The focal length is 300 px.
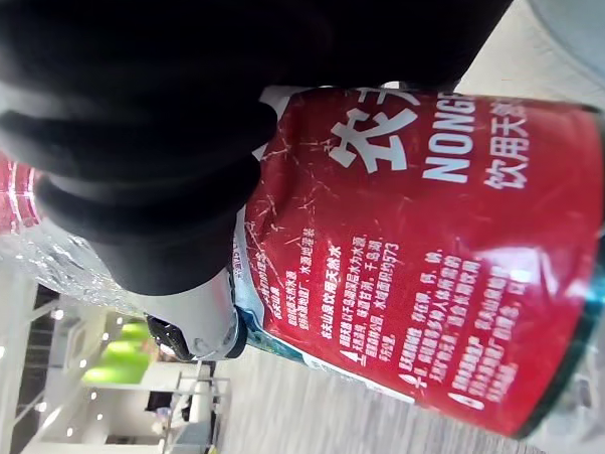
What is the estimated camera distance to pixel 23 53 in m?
0.037

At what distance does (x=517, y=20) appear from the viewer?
255 mm

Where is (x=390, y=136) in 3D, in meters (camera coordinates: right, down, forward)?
(0.018, -0.019, 0.063)

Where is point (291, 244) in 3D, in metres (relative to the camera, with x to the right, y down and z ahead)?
(-0.002, 0.004, 0.068)

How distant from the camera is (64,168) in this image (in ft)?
0.153

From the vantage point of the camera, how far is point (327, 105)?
6.8 cm

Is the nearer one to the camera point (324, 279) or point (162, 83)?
point (162, 83)

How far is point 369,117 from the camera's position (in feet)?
0.215

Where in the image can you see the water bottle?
(439, 257)

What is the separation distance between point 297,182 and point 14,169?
9.1 centimetres

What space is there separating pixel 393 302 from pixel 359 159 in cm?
3.0

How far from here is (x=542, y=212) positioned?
53 mm

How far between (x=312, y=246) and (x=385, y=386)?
0.037 meters

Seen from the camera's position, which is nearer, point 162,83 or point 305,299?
point 162,83

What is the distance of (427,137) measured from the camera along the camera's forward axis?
0.202 ft

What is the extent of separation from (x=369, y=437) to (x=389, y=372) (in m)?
1.154

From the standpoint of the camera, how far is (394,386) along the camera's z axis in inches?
2.67
